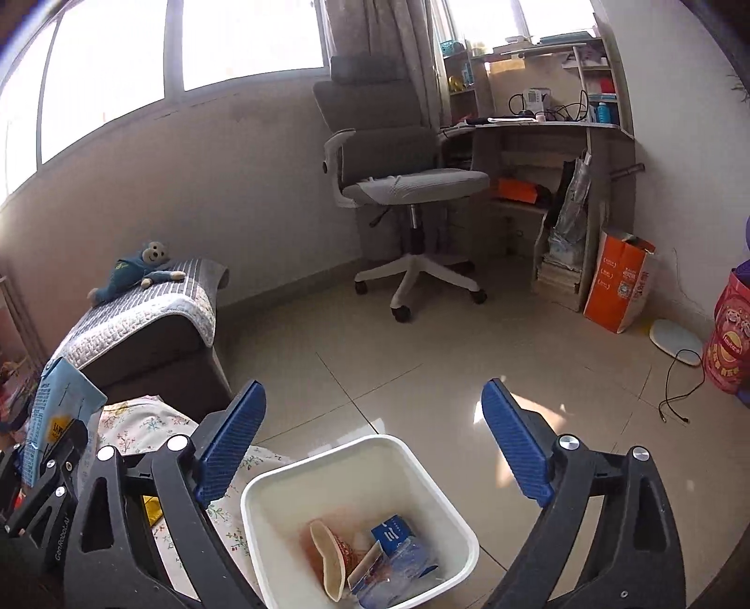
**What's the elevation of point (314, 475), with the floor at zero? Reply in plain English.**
Its height is 24 centimetres.

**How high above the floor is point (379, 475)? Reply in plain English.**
Its height is 20 centimetres.

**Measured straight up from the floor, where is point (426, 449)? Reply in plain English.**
It's 0 centimetres up.

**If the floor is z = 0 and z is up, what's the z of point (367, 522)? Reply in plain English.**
Its height is 7 centimetres.

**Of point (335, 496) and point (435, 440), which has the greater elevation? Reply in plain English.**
Point (335, 496) is higher.

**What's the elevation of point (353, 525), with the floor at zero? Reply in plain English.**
Its height is 8 centimetres.

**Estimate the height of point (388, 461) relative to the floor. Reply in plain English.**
It's 23 centimetres up.

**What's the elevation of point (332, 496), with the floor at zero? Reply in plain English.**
It's 18 centimetres up.

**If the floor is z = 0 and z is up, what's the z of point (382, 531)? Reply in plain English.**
Its height is 5 centimetres.

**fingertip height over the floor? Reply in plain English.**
The drop is 48 centimetres.

